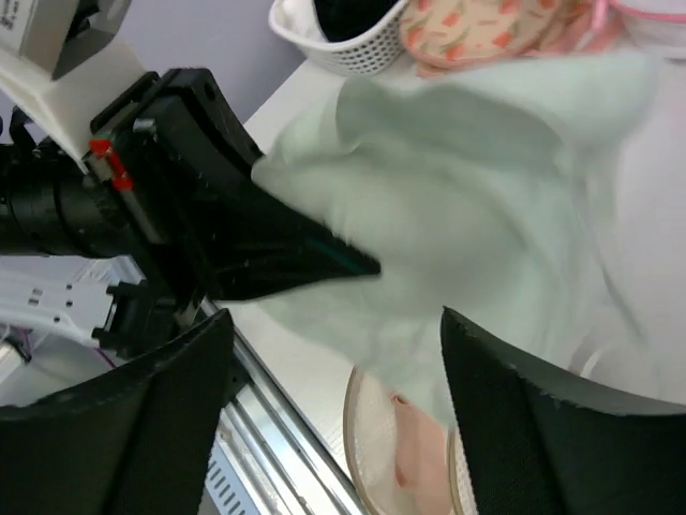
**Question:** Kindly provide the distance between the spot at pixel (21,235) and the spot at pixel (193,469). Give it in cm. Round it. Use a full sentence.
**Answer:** The spot at pixel (21,235) and the spot at pixel (193,469) are 15 cm apart.

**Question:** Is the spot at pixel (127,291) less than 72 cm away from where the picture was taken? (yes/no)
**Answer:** Yes.

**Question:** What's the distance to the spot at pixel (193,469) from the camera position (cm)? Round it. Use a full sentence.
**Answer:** The spot at pixel (193,469) appears at a camera distance of 11 cm.

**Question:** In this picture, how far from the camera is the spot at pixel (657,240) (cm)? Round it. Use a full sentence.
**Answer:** In camera coordinates, the spot at pixel (657,240) has a depth of 40 cm.

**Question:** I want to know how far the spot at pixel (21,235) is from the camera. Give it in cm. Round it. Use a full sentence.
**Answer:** The spot at pixel (21,235) is at a depth of 19 cm.

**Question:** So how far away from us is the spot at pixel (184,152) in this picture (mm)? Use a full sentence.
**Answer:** In this image, the depth of the spot at pixel (184,152) is roughly 154 mm.

